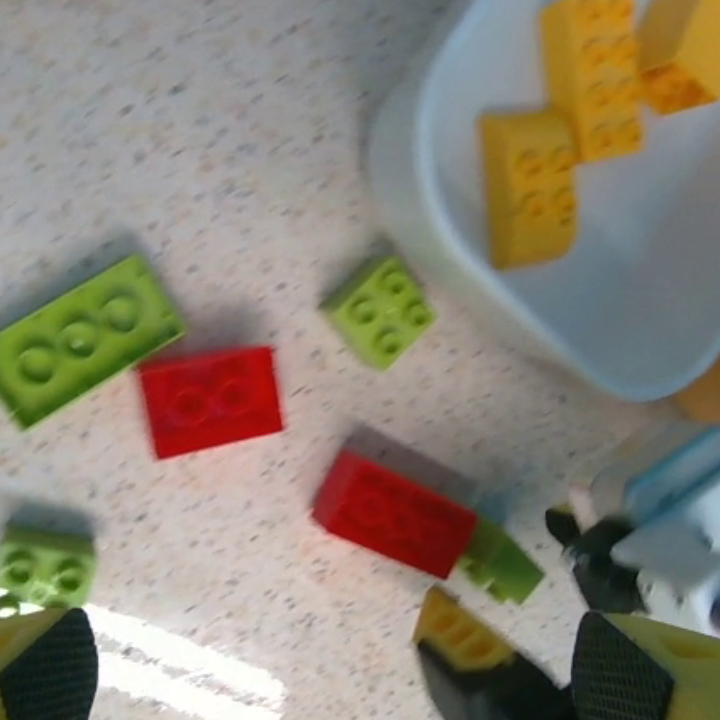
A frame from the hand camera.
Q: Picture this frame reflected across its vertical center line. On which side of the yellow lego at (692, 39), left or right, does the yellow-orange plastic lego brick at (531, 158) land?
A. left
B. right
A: B.
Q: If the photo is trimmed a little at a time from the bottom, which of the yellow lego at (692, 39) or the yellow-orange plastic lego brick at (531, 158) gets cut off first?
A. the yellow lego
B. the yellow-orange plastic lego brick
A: B.
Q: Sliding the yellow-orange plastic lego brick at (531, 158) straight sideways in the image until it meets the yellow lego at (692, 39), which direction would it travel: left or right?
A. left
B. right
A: B.
